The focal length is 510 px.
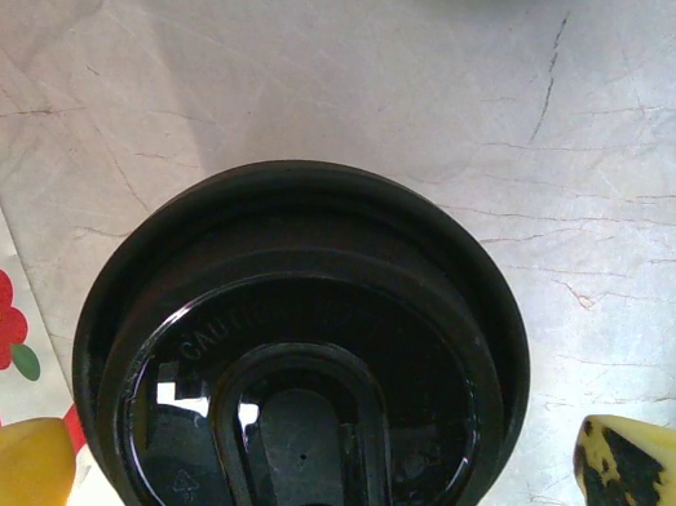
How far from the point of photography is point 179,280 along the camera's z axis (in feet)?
0.257

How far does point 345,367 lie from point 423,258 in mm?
22

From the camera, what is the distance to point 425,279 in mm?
82

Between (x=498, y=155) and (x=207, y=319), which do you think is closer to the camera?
(x=207, y=319)

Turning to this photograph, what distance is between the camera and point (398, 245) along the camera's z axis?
86 millimetres

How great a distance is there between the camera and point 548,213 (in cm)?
20.4

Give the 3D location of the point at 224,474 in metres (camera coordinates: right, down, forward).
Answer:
(-0.020, 0.039, 0.087)

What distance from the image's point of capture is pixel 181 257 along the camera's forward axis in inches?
3.30

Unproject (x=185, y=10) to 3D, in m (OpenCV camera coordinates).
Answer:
(-0.054, -0.086, 0.176)

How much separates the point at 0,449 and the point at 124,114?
14.0 cm

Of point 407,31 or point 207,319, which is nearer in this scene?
point 207,319

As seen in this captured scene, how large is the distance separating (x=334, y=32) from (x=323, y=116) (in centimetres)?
2.9

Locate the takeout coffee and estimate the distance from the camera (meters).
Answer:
[295,367], 0.082 meters

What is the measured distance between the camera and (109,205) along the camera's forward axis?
0.194 m

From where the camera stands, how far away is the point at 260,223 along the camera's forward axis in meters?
0.084

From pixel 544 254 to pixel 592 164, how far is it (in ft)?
0.128

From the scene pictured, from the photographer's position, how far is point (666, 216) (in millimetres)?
207
